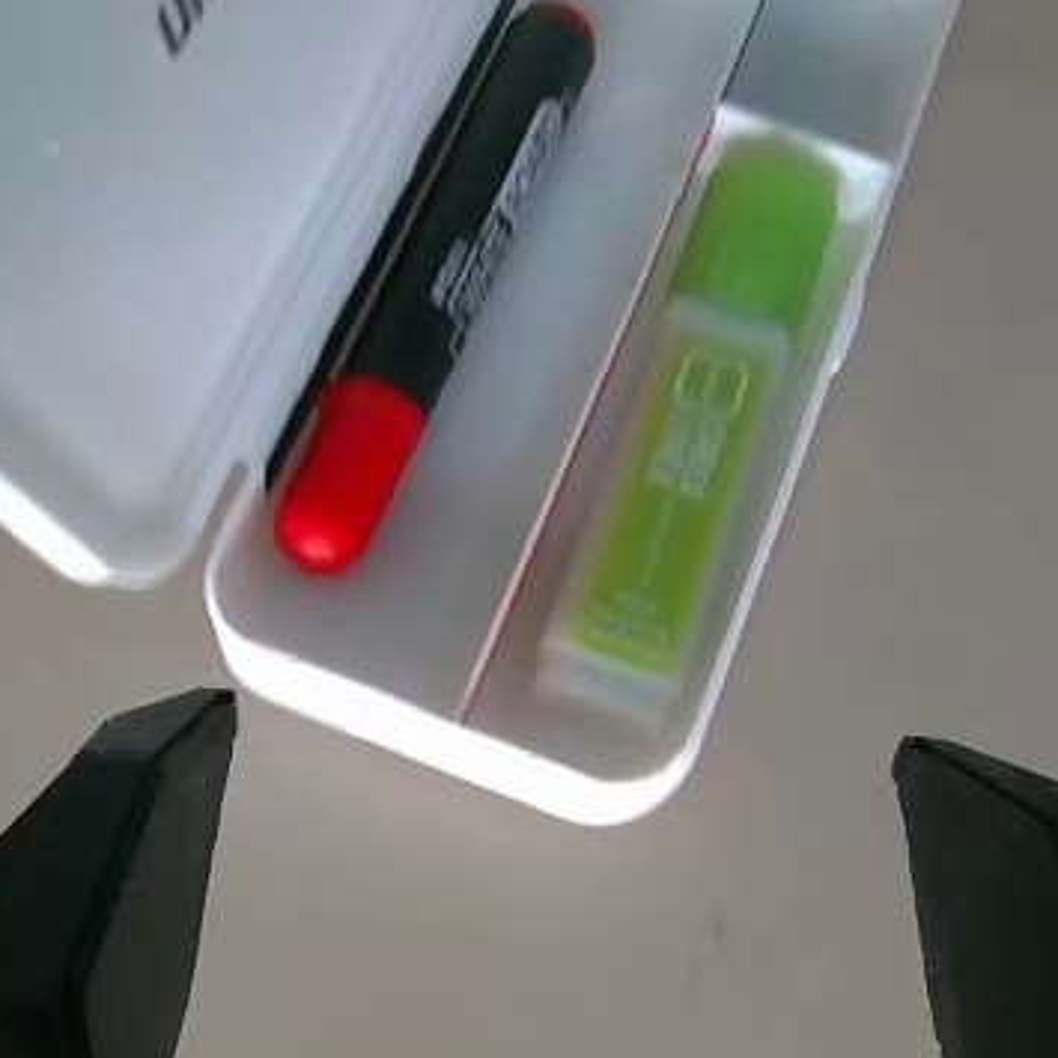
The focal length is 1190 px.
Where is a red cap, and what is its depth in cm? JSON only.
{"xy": [374, 424], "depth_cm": 20.0}
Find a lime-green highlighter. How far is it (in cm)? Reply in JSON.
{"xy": [618, 648], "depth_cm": 19.4}
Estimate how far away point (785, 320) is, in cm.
21.4
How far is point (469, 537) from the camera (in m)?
0.21
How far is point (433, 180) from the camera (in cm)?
21.5
